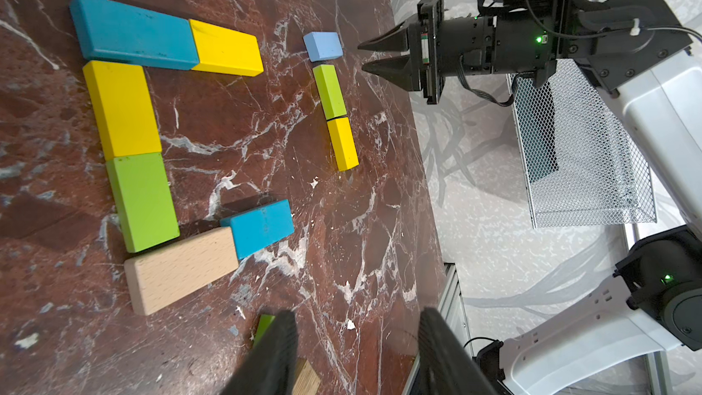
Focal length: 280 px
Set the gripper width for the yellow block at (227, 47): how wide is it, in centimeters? 3.4 cm
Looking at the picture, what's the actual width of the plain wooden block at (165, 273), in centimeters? 3.0 cm
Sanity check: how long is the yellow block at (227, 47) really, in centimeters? 5.4 cm
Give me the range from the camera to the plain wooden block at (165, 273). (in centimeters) 16.2 cm
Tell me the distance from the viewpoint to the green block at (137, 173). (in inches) 6.3 in
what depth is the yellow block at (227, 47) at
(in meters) 0.224 m
